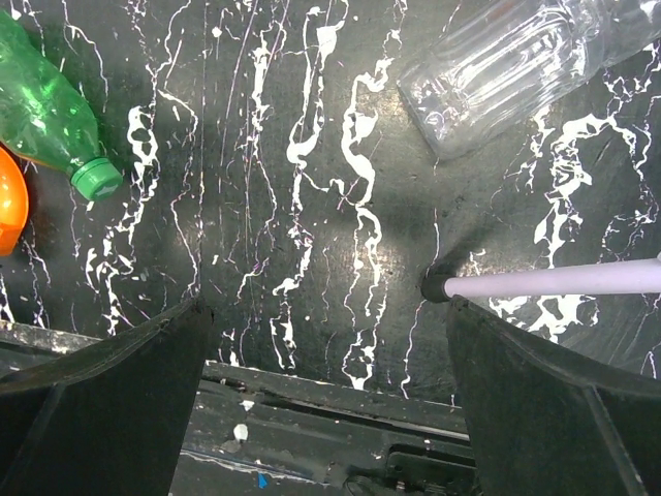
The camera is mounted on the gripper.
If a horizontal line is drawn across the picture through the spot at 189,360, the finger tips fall above it.
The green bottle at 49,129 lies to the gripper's left.
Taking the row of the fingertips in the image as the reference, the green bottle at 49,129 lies above it.
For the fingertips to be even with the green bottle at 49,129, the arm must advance 6 inches.
